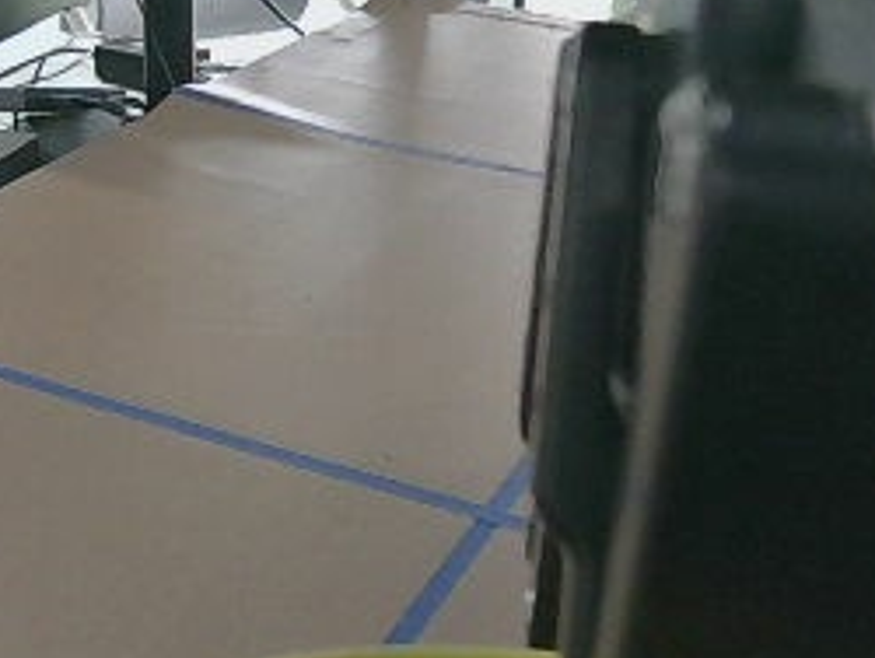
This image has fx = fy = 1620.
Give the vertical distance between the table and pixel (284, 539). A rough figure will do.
about 0 mm
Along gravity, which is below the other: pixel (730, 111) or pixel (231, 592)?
pixel (231, 592)
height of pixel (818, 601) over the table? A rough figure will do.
about 307 mm
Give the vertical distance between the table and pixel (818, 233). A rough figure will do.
about 335 mm
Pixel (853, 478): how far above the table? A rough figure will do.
about 317 mm
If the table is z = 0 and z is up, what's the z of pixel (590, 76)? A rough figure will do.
about 325 mm
